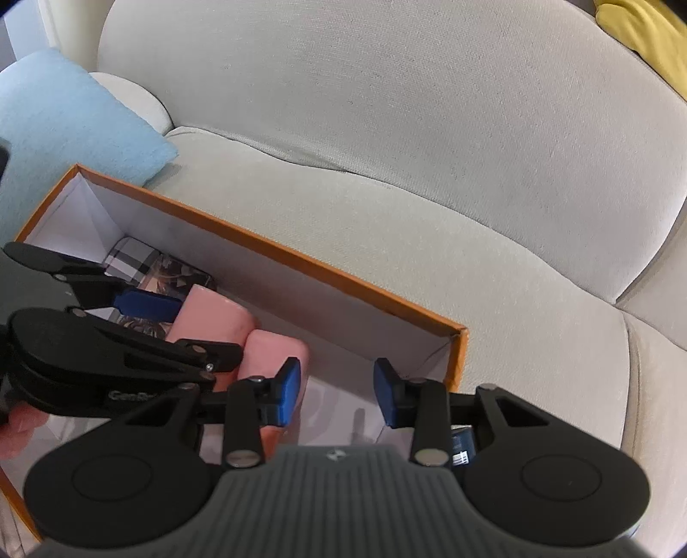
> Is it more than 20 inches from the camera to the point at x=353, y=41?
No
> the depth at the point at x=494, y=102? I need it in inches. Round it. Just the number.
9
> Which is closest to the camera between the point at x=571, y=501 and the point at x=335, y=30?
point at x=571, y=501
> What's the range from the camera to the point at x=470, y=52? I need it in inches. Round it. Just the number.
8
